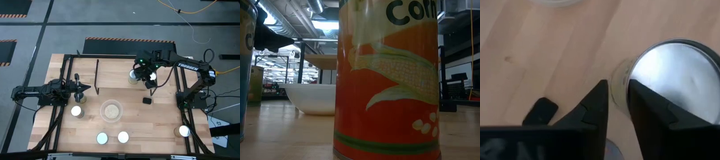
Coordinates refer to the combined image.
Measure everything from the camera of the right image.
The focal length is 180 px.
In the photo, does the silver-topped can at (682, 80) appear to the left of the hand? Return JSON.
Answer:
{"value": false}
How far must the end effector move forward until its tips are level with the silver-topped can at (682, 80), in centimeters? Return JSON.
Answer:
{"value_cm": 1.6}
